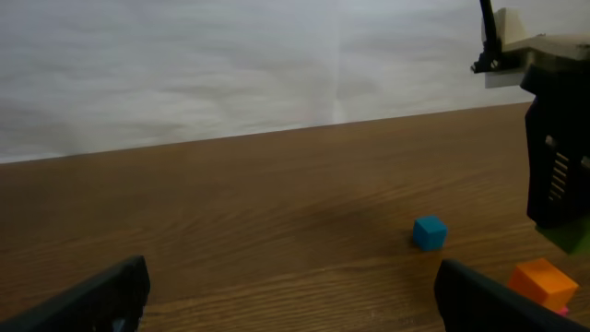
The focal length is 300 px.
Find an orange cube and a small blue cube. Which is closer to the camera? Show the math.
Orange cube: pixel (537, 281), depth ~ 21.9 cm
Small blue cube: pixel (430, 231), depth ~ 33.2 cm
Compare the depths: 21.9 < 33.2
Closer to the camera: orange cube
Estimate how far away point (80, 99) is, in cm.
53.0
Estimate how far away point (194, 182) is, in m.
0.48
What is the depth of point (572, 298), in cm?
27.9
